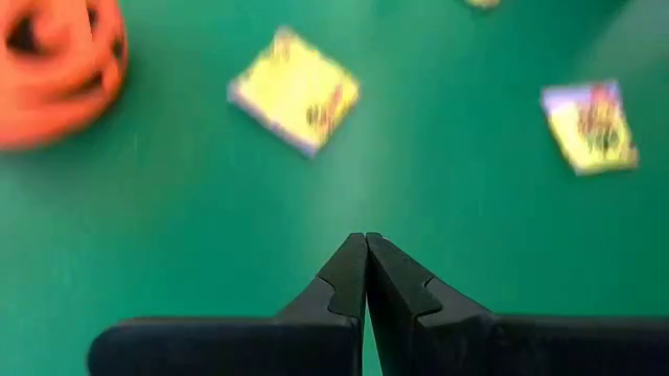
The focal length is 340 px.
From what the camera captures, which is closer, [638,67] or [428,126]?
[428,126]

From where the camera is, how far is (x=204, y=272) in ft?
0.767

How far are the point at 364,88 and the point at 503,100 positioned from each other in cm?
12.9

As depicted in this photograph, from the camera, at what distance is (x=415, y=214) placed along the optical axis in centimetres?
26.5

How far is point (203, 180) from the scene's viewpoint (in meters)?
0.253

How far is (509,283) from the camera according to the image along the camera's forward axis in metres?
0.257

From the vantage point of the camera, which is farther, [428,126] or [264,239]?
[428,126]

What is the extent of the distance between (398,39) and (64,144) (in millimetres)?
288

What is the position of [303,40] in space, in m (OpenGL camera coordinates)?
(-0.029, 0.134, -0.300)

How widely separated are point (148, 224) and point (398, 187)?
7.35 inches

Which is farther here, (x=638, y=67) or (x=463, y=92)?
(x=638, y=67)

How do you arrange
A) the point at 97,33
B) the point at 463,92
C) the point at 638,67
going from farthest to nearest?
the point at 638,67, the point at 463,92, the point at 97,33

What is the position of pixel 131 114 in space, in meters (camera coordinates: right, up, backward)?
(-0.160, 0.060, -0.261)

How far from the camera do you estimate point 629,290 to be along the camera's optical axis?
267 mm

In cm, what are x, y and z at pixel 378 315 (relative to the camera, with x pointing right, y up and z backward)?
(1.1, -3.2, -8.5)

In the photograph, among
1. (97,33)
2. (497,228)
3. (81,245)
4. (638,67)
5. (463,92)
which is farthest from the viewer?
(638,67)

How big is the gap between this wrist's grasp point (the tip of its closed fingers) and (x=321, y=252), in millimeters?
142

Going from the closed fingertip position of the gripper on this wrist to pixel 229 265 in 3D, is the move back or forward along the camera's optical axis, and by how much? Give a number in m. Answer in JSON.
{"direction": "forward", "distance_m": 0.127}

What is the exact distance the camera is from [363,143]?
27.7 centimetres

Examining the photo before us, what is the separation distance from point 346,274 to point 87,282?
0.747 feet

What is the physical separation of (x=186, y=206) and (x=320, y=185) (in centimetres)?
9.9

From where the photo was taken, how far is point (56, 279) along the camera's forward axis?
0.726 feet

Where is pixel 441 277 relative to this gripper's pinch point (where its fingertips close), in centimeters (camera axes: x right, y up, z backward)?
(6.8, -4.5, -14.3)

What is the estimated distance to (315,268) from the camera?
24.3 cm

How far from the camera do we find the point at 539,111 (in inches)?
12.14

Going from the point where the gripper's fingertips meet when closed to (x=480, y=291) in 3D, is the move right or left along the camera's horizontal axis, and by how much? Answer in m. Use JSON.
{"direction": "right", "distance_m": 0.098}

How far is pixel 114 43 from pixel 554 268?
14.32 inches
